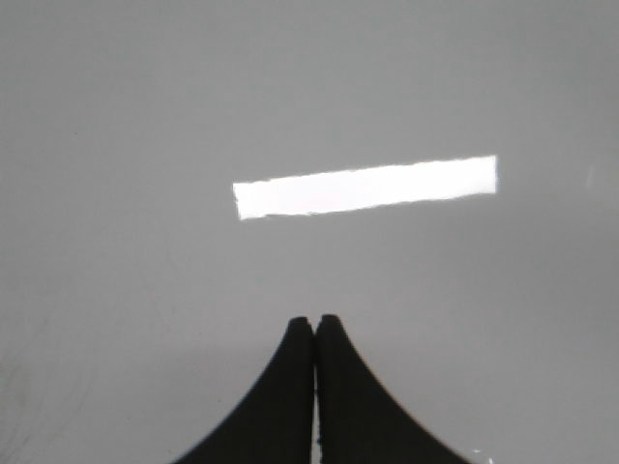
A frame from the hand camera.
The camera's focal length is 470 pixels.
Prompt: Any idea how far the spot at column 243, row 91 is from the spot at column 485, row 208? Report lengths in centimetres. Digits only.
Response: 14.9

Prompt: I want the one farther from the camera, the spot at column 485, row 208 or the spot at column 256, row 69.
Response: spot at column 256, row 69

Prompt: Check whether the spot at column 243, row 91 lies at a greater depth than the spot at column 231, row 301. (yes/no)
Response: Yes.

